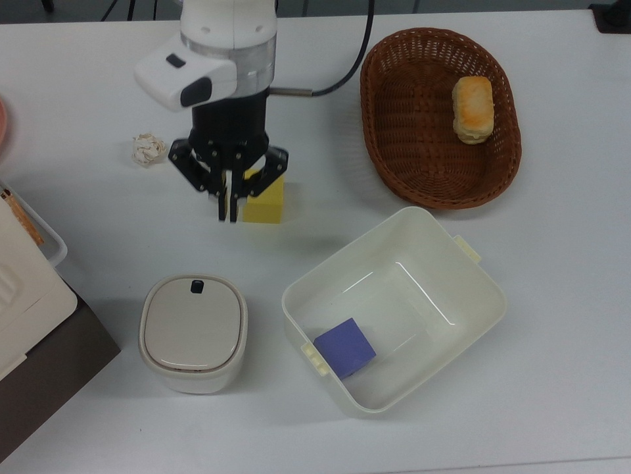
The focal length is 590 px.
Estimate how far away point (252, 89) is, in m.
0.532
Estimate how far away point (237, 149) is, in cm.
60.6
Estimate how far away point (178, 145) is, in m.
0.623
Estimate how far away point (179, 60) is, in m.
0.509
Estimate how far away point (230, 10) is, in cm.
47.8
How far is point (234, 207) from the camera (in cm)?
66.5
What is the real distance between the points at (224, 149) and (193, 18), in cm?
14.9
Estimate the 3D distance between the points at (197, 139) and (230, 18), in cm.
15.1
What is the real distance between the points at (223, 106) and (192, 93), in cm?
4.6
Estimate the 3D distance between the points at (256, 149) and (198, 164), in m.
0.080
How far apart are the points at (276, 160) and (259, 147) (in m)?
0.027
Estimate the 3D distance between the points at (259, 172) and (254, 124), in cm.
8.9
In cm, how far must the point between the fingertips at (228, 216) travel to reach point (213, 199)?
3.3
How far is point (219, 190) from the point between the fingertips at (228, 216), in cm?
4.9
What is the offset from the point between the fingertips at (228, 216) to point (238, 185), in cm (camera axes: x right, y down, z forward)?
1.3, -3.1, -4.9
